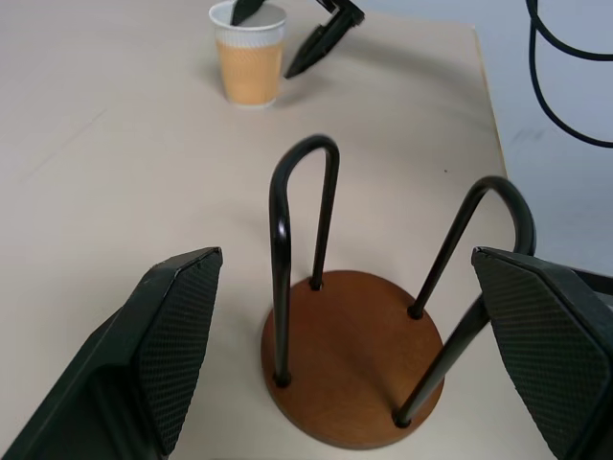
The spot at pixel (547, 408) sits 7.2 centimeters from the camera.
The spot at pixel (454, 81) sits 43.9 centimeters from the camera.
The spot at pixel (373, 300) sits 22.8 centimeters from the camera.
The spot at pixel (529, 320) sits 7.7 centimeters from the camera.
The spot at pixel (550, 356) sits 7.0 centimeters from the camera.
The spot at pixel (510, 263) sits 8.6 centimeters from the camera.
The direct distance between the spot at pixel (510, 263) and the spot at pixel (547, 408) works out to 3.1 centimeters.
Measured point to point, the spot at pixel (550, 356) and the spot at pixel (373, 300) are 15.9 centimeters apart.
